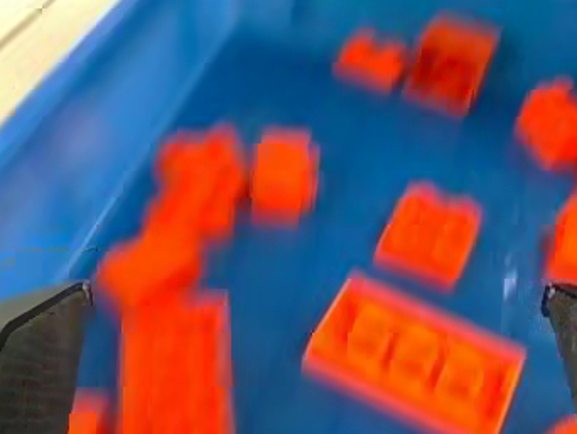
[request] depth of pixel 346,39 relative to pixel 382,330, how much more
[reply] 11.9 cm
